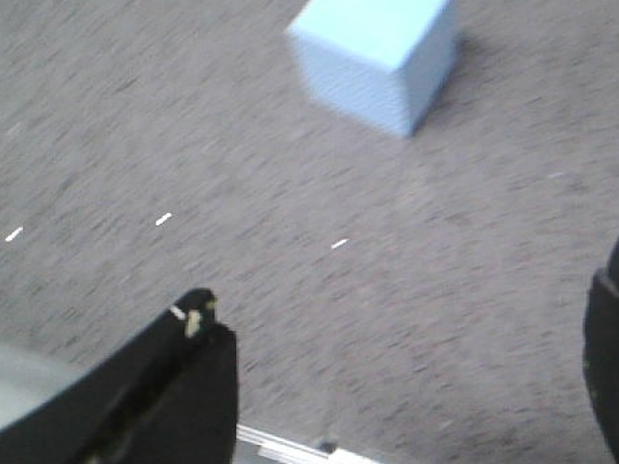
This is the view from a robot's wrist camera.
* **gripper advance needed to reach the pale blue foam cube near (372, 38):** 8 in
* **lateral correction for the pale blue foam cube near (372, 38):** left
